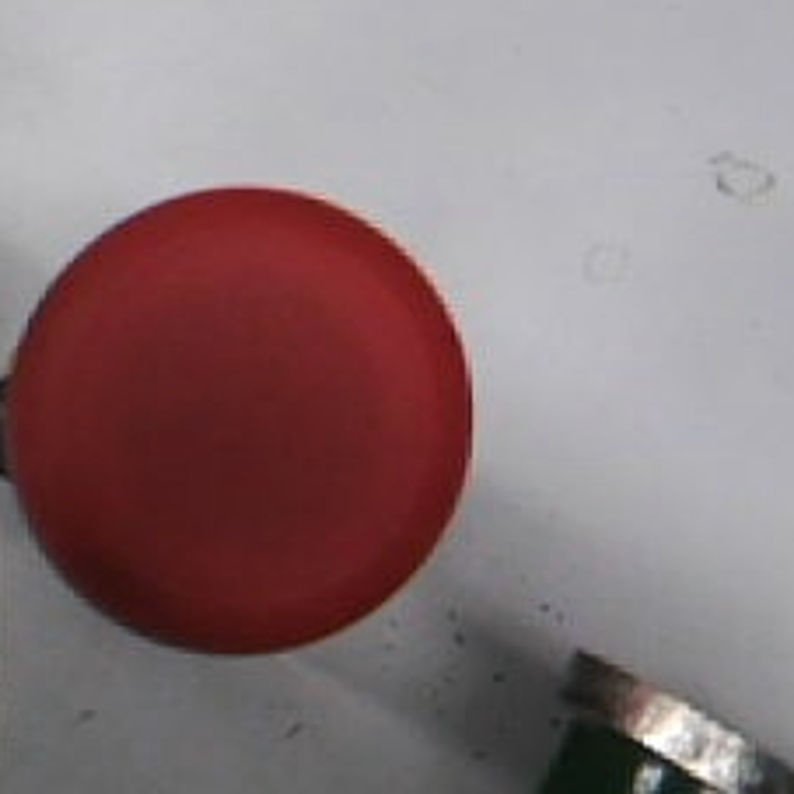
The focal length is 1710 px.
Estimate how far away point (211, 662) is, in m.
0.207
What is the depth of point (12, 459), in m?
0.139
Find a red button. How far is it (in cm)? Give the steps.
Pixel: (239, 376)
Opposite edges: (8, 421), (470, 421)
Span in the image = 470 − 8 = 462 px
Actual span ≈ 3.8 cm
Distance = focal length × actual span ÷ span in the image = 1710 × 3.8 ÷ 462 = 14.1 cm
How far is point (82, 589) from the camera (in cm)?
13.7
